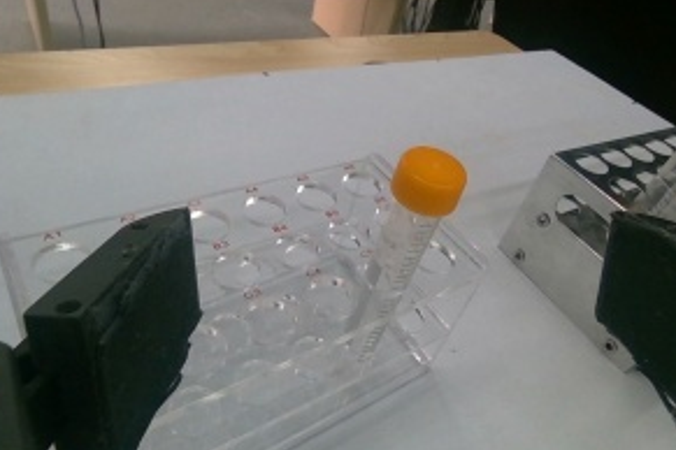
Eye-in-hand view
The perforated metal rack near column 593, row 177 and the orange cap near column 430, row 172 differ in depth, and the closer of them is the orange cap.
